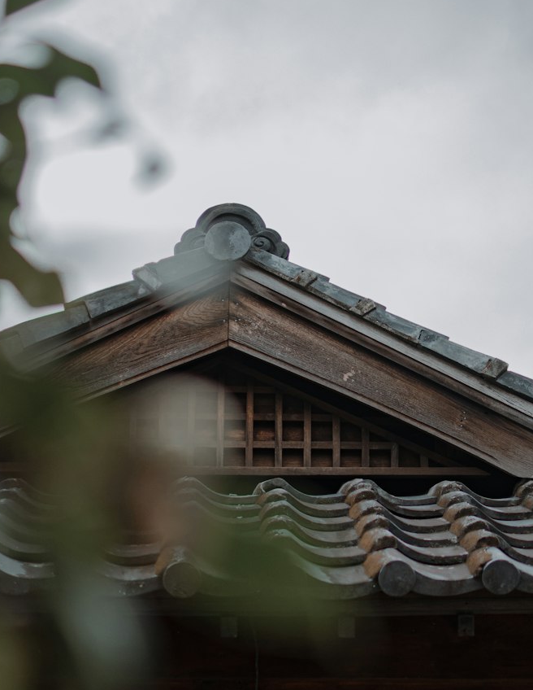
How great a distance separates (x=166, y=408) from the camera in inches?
181

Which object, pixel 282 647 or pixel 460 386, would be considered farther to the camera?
pixel 460 386

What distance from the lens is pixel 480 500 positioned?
3882mm

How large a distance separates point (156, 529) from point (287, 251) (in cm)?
420

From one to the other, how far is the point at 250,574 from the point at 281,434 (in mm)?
3340

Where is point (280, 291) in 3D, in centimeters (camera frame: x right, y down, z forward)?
(7, -26, 471)

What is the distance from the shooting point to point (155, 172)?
0.92 metres

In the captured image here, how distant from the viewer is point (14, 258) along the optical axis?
3.12ft

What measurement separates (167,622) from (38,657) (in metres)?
0.45

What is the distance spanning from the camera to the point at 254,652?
345cm

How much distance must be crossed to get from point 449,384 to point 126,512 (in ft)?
11.3

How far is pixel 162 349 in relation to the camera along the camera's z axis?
457 centimetres

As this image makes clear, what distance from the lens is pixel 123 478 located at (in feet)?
4.03

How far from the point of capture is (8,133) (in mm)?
953

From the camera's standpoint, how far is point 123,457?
1.16 meters

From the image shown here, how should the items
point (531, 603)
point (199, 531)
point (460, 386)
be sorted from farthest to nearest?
point (460, 386), point (531, 603), point (199, 531)

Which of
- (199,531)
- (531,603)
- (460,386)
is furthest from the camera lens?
(460,386)

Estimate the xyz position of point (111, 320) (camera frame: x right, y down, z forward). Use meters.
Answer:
(-0.74, -0.12, 4.56)

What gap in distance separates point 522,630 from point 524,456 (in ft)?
3.48

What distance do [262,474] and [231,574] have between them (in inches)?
126

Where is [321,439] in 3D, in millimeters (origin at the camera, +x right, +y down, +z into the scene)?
(266, 460, 4672)

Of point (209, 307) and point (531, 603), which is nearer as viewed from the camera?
point (531, 603)

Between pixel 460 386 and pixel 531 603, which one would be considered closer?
pixel 531 603
